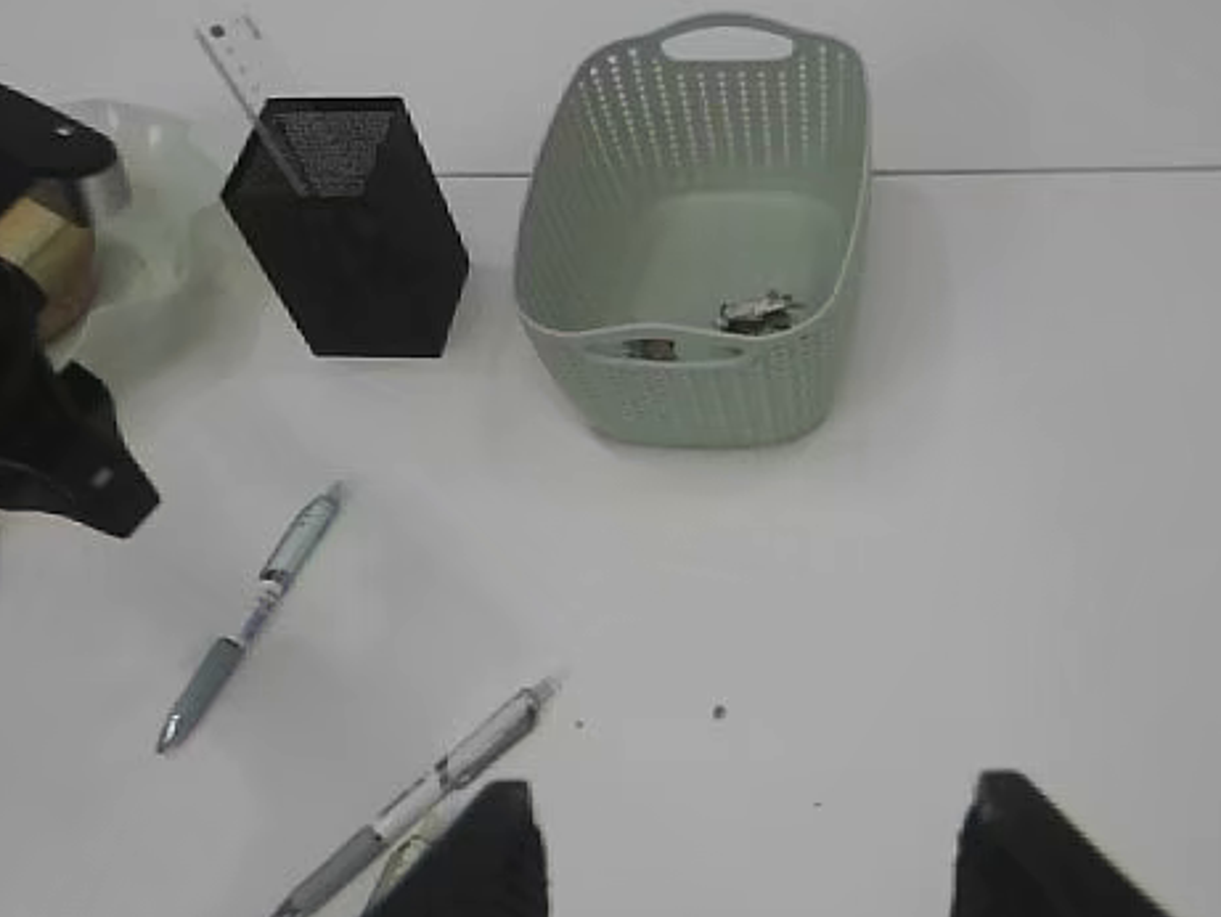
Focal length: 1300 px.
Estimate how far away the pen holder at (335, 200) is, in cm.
64.7
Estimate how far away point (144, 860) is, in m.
0.546
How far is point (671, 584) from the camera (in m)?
0.589
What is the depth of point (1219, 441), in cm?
59.4
